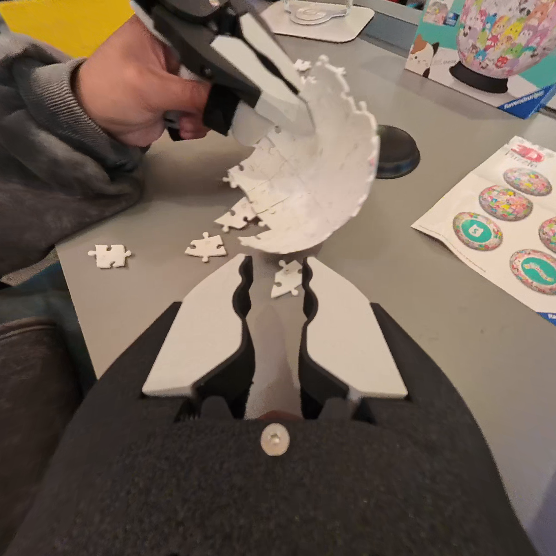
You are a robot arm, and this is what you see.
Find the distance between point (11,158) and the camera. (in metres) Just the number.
0.200
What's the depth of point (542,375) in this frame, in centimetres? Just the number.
16.7
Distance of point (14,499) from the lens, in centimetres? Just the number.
18.1
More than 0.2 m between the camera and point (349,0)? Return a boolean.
true
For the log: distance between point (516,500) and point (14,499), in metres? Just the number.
0.351
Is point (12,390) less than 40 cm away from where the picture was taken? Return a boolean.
true
